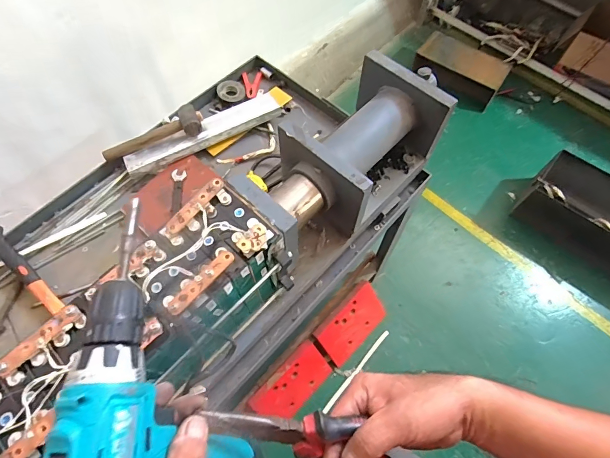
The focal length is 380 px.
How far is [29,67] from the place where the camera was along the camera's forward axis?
42.27 inches

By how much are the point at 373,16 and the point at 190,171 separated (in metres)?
1.551

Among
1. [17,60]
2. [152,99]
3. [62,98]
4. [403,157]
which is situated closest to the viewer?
[403,157]

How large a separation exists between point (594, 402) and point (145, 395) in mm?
1738

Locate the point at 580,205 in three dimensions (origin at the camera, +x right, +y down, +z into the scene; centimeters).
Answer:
(122.6, -10.7, 168.1)

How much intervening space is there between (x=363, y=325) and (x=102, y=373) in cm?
124.2

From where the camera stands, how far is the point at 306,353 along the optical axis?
1.279 m

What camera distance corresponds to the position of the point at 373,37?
79.92 inches

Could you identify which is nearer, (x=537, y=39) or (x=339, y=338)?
(x=339, y=338)

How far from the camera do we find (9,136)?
1.149 metres

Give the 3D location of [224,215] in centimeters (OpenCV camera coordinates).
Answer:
(-12.0, -2.0, 56.0)

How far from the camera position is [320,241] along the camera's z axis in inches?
30.20

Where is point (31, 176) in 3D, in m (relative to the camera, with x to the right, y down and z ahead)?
(-0.941, -0.180, 1.282)

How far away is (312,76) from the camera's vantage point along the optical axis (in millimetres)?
1886

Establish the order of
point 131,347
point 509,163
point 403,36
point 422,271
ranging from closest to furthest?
point 131,347, point 422,271, point 509,163, point 403,36

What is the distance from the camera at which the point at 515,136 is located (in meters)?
1.782

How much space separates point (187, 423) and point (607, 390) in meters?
1.721

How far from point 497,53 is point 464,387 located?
2046 mm

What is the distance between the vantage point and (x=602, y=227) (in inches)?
55.43

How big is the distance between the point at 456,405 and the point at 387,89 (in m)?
0.584

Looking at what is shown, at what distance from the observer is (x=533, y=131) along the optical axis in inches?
69.67

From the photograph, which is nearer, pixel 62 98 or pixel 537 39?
pixel 62 98

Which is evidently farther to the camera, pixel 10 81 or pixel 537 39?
pixel 537 39
